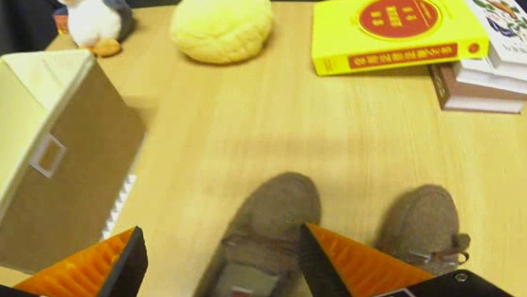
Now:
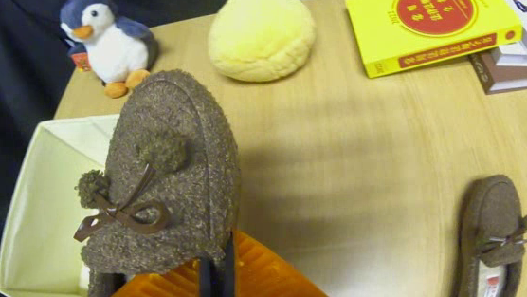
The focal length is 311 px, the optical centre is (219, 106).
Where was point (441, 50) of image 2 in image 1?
[394, 54]
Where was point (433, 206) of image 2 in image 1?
[357, 209]
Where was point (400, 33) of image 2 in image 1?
[356, 34]
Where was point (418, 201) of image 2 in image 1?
[339, 200]
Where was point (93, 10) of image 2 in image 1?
out of view
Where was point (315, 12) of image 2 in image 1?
[280, 8]
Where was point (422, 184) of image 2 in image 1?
[347, 183]
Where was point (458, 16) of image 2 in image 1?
[419, 24]
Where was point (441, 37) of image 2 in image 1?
[395, 41]
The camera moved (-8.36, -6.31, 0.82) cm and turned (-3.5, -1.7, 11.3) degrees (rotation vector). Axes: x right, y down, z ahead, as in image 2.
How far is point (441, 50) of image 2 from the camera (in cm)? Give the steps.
Same point in image 1: (394, 54)
Lens distortion: too large to triangulate
Estimated depth ≈ 36.0 cm
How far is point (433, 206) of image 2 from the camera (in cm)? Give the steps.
Same point in image 1: (357, 209)
Lens distortion: too large to triangulate
Estimated depth ≈ 30.4 cm
